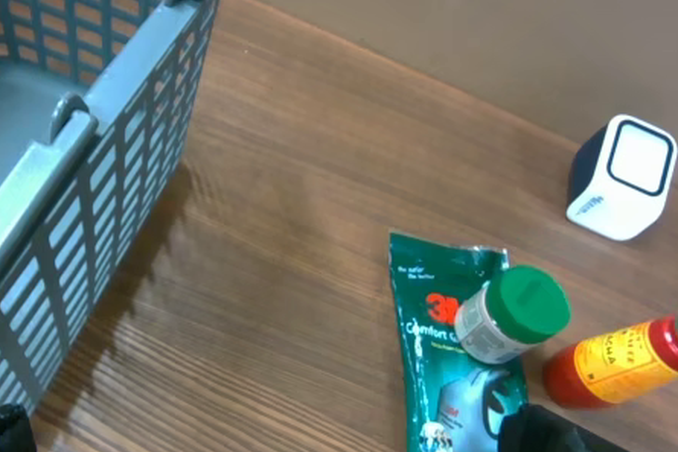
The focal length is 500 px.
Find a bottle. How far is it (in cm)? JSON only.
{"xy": [623, 362], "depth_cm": 40.8}
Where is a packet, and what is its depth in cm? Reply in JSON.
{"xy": [463, 391], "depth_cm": 45.0}
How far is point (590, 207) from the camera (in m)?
0.588
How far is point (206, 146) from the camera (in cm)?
54.6
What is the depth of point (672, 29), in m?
0.549
